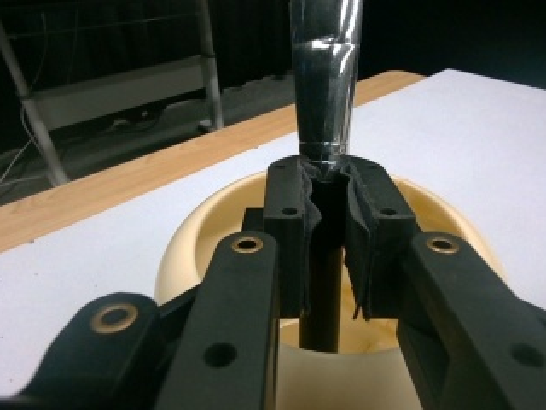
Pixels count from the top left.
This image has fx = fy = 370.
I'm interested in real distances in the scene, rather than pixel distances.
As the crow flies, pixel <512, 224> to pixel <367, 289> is 239 mm.
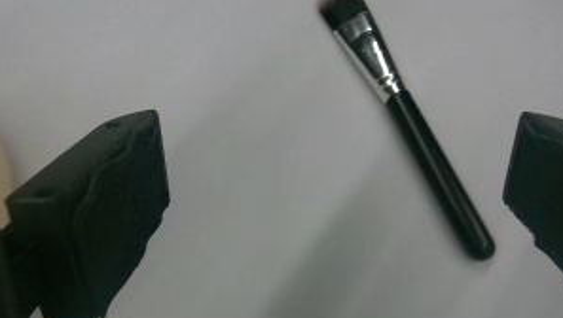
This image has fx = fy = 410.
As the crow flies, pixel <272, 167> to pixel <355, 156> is 36 mm.
